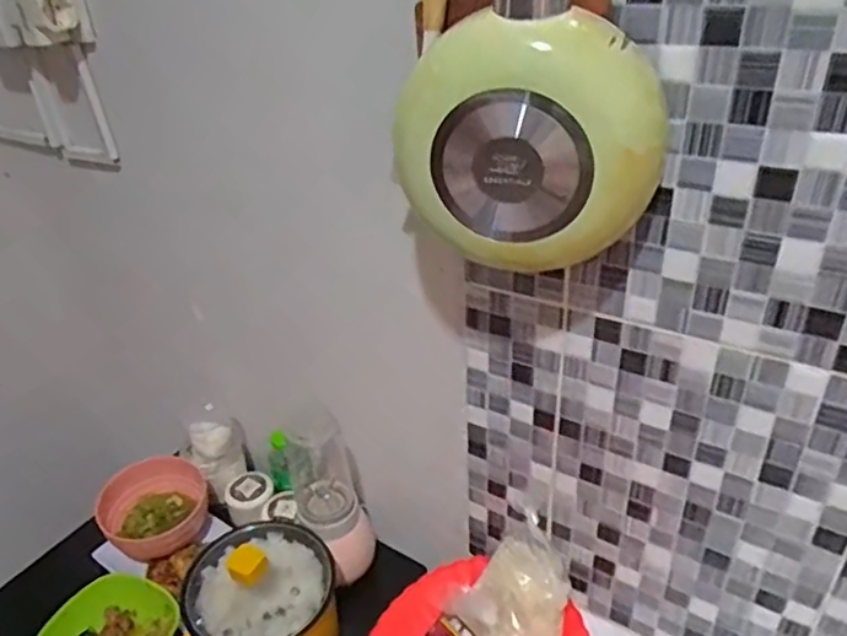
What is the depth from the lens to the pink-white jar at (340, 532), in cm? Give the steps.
Edges: (311, 483), (367, 571)
Real span across the line of sight ~ 13.4 cm
Span in pixels = sqrt((367 - 311)**2 + (571 - 483)**2) = 104 px
Focal length ~ 700 px
Depth = focal length * real span / span in pixels = 700 * 13.4 / 104 = 90.2 cm
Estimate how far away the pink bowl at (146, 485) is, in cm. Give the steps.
Edges: (94, 511), (208, 512)
Real span across the line of sight ~ 15.9 cm
Span in pixels = sqrt((208 - 94)**2 + (512 - 511)**2) = 114 px
Depth = focal length * real span / span in pixels = 700 * 15.9 / 114 = 97.6 cm
